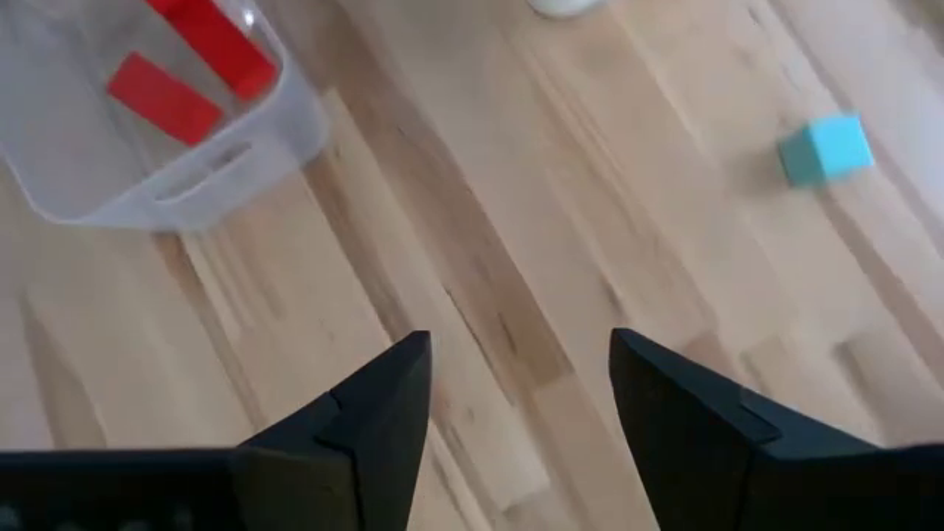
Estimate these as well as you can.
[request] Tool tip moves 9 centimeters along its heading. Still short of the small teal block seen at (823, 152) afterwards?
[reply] Yes
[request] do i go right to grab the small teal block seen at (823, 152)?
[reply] Yes
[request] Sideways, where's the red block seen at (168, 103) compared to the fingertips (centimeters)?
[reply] Left: 20.8 centimeters
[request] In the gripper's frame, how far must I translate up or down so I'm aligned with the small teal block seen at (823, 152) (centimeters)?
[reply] Up: 2.3 centimeters
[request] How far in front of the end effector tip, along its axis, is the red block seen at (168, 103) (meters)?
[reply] 0.217 meters
